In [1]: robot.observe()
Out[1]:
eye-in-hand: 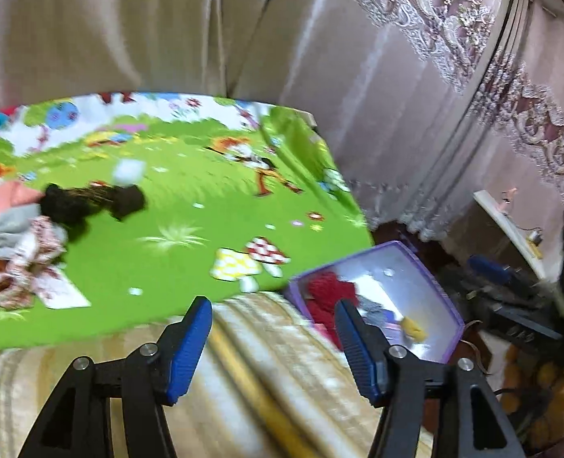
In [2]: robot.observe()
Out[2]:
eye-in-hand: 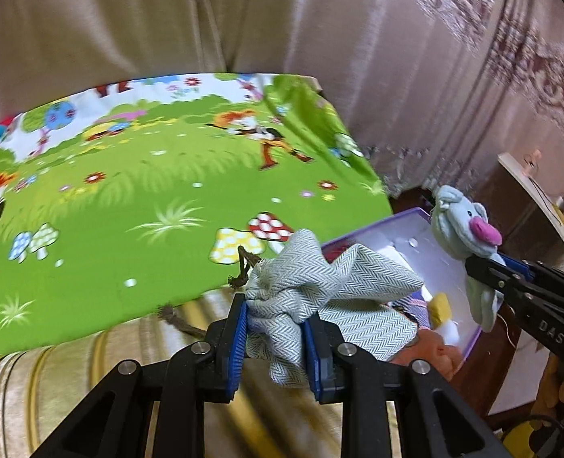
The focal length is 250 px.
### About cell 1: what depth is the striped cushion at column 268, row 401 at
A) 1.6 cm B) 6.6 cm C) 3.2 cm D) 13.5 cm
D

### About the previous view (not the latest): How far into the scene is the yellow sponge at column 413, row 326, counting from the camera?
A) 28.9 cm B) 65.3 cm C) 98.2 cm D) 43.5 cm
D

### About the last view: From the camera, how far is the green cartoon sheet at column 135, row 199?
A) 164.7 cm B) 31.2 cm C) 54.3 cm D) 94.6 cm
B

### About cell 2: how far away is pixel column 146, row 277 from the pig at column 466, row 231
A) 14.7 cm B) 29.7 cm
B

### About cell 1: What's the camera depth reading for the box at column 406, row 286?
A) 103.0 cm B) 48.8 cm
B

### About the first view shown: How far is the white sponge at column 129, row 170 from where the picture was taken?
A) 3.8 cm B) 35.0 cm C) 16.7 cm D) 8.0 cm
B

